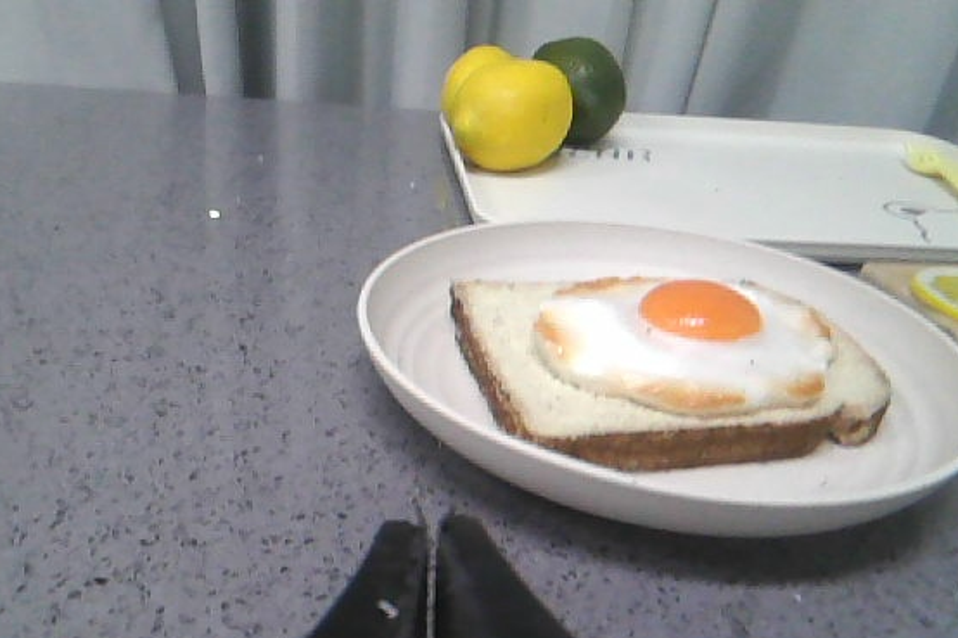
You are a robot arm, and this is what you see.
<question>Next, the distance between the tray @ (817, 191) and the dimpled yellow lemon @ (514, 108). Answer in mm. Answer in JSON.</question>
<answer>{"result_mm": 203}</answer>
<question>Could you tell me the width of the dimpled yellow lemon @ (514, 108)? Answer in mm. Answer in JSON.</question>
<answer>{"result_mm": 74}</answer>
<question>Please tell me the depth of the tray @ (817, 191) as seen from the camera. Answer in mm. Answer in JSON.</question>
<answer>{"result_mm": 535}</answer>
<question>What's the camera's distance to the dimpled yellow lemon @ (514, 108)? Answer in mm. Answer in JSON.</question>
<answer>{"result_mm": 488}</answer>
